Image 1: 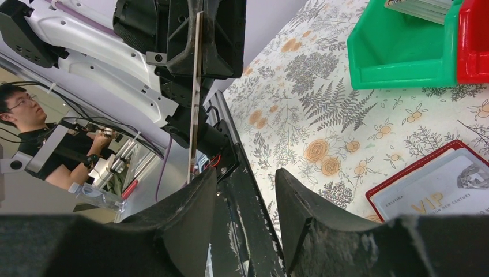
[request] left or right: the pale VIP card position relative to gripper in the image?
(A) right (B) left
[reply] (A)
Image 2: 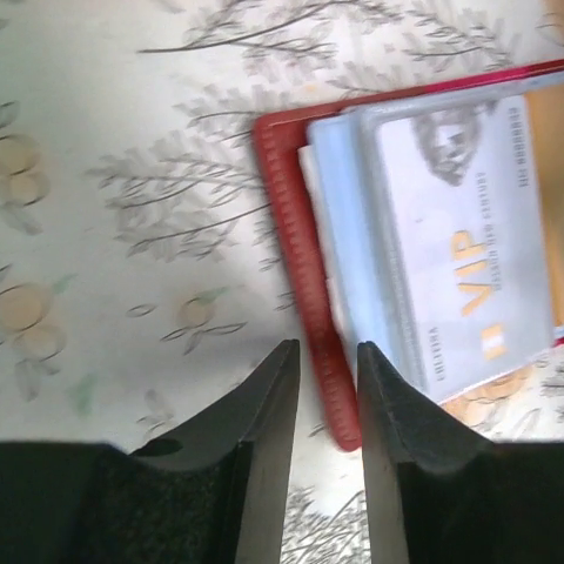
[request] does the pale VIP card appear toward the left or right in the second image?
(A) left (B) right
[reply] (B)
